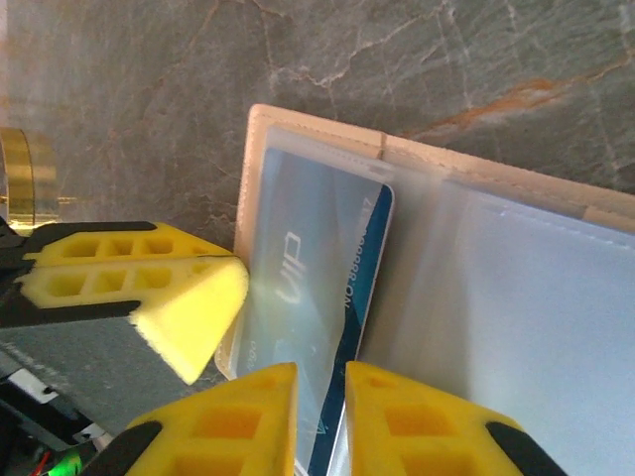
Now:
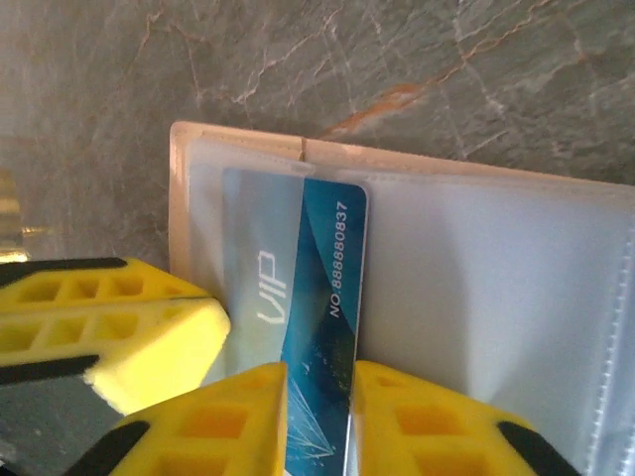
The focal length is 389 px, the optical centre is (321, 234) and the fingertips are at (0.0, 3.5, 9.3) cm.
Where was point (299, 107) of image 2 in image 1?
[397, 96]
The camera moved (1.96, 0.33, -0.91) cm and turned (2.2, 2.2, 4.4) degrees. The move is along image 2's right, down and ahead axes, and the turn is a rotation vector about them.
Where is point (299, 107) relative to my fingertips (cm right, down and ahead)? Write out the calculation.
In image 1: (397, 96)
Lens distortion: small
With the camera's turn undone = (397, 96) rotated by (-2.2, -2.2, -4.4) degrees = (371, 109)
Shift in x = 371 − 299 = 72 px
Pixels from centre = 371 − 321 = 50 px
Depth = (focal length × move right − pixels from centre × move ahead) ÷ shift = (389 × 1.96 − 50 × (-0.91)) ÷ 72 = (762.44 − (-45.5)) ÷ 72 = 807.94 ÷ 72 = 11.2 cm
Right of the camera = (x − centre x) × depth ÷ focal length = (299 − 321) × 11.2 ÷ 389 = -0.6 cm
Down from the camera = (y − centre y) × depth ÷ focal length = (107 − 234) × 11.2 ÷ 389 = -3.7 cm
From the fingertips = (right, down, depth) − fingertips = (-0.6, -3.7, 11.2) − (0.0, 3.5, 9.3) = (-0.6, -7.2, 1.9) cm
If I closed now, would that point be between the fingertips? no
